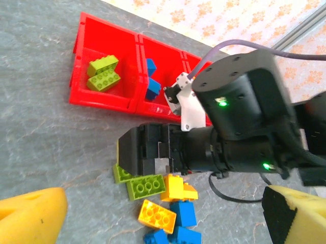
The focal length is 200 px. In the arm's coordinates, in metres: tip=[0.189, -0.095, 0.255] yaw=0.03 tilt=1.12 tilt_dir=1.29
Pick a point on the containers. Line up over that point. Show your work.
Containers: pixel (102, 99)
Where the gripper would land: (68, 232)
Error right in the image ≈ 0.001 m
Error up in the image ≈ 0.209 m
Image right, in the arm's axes = (cos(yaw), sin(yaw)) = (cos(0.03), sin(0.03)) = (1.000, 0.030)
Image up, in the arm's axes = (-sin(yaw), cos(yaw)) = (-0.030, 1.000)
Move = error right · image right + error up · image up = 0.001 · (1.000, 0.030) + 0.209 · (-0.030, 1.000) = (-0.005, 0.209) m
Target = tip + move = (0.189, -0.095) + (-0.005, 0.209) = (0.184, 0.114) m
Distance to move = √((-0.005)² + 0.209²) = 0.209 m
Lined up before moving (within 0.02 m)? 0.209 ≥ 0.02, so no
